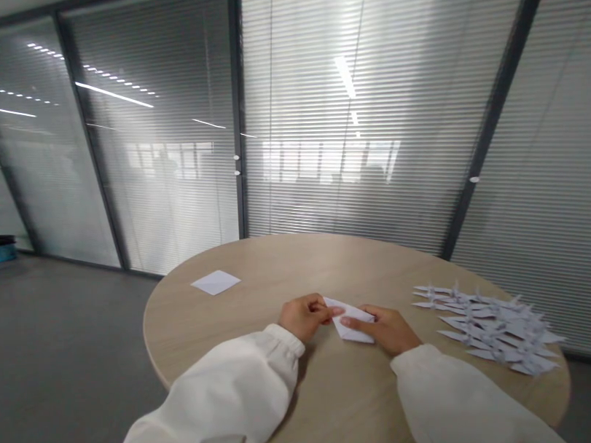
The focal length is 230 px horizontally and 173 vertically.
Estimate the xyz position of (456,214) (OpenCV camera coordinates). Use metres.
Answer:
(0.733, -0.041, 1.090)

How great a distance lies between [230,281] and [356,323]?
0.342m

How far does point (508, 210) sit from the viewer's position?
40.90 inches

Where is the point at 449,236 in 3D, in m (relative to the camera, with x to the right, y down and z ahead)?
(0.746, 0.094, 1.151)

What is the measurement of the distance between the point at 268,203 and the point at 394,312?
110.0cm

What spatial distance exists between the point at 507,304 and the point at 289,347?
1.654 ft

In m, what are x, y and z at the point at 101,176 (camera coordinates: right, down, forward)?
(-1.422, -0.438, 1.670)

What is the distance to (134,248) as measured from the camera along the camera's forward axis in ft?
6.621

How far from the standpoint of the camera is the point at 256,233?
142.0cm

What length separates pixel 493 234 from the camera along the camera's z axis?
3.504 ft

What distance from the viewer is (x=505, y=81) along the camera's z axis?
2.918 ft

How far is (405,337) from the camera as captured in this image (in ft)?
1.053

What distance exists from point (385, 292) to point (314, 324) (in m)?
0.265

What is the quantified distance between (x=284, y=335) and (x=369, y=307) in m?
0.151

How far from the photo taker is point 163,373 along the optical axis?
0.319 meters

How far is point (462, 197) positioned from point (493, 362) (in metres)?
0.933

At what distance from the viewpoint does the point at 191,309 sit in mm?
446

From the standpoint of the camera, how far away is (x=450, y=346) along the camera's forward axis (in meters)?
0.387
